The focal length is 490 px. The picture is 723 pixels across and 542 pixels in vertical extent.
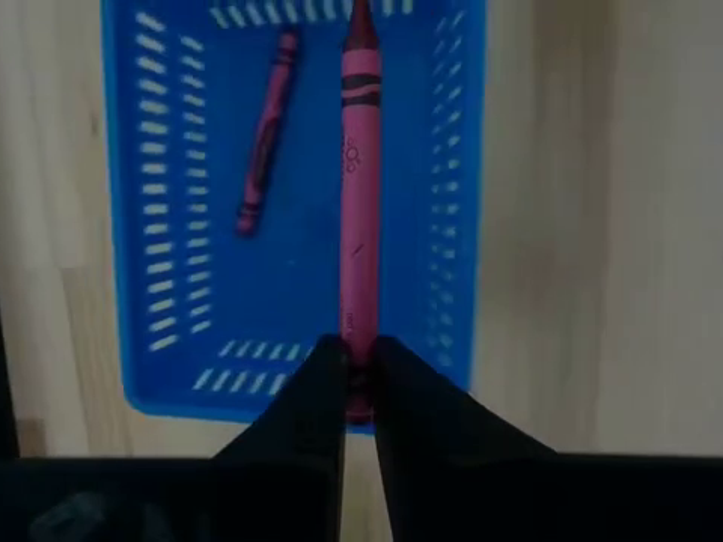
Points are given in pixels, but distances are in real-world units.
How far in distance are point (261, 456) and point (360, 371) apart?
47 mm

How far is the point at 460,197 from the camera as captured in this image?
0.14 m

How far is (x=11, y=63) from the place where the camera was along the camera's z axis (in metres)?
0.21

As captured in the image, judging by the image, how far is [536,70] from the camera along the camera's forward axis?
0.18 meters

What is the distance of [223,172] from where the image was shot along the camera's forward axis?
0.652ft

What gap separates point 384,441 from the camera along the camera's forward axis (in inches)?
3.44

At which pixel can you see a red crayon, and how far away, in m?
[354, 197], 0.087 m

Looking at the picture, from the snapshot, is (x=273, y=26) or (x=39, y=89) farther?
(x=39, y=89)

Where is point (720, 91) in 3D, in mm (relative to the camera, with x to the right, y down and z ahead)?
(124, -62, 179)

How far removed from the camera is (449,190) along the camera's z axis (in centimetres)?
15.7

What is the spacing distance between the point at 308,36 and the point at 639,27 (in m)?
0.12

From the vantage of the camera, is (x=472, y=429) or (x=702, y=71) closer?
(x=472, y=429)

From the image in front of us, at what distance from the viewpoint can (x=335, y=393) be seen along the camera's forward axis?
7.5 cm

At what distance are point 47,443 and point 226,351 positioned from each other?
0.408 feet

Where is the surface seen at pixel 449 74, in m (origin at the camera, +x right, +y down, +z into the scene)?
(0.027, -0.061, 0.155)

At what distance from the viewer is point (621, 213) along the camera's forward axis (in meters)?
0.19

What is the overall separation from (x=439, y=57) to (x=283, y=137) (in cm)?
6.6

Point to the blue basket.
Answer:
(173, 226)
